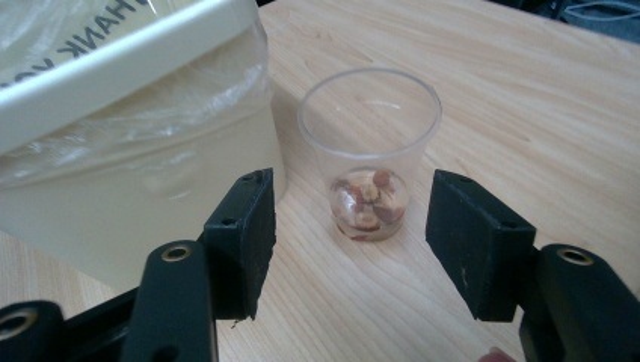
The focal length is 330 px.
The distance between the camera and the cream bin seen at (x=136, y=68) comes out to 12.6 cm.
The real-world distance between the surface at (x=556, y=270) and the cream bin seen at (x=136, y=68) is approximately 14.5 cm.
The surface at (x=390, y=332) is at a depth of 18.3 cm.
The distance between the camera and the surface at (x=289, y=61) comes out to 38.3 cm.
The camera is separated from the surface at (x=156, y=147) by 15.0 cm.
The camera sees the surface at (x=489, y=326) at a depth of 17.9 cm.
